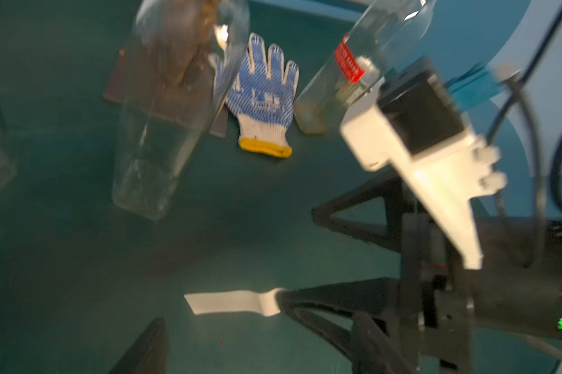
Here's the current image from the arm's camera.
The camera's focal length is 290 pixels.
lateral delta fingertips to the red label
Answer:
11.1 centimeters right
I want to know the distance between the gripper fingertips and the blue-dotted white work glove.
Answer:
35.7 centimeters
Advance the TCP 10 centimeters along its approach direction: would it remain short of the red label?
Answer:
yep
